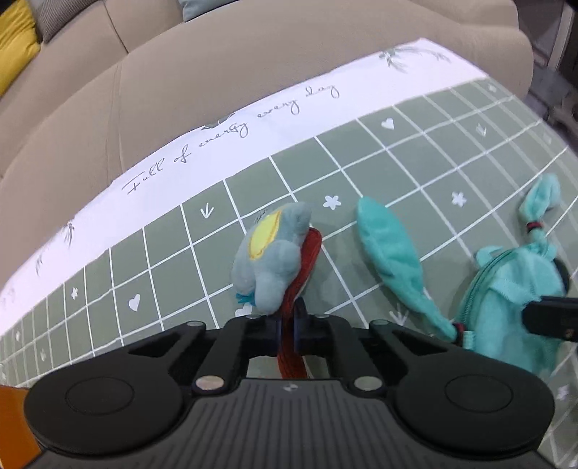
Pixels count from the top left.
the grey plush creature seen at (269,256) depth value:
12.8 centimeters
sensor-to-red knitted sleeve seen at (307,263) distance:
14.7 centimeters
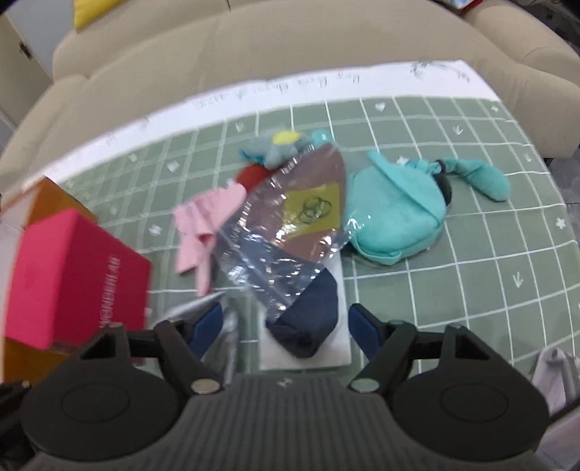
the beige sofa seen at (290,47) depth value:
43.9 centimeters
sensor-to-blue sock seen at (308,319) distance:
18.8 centimeters
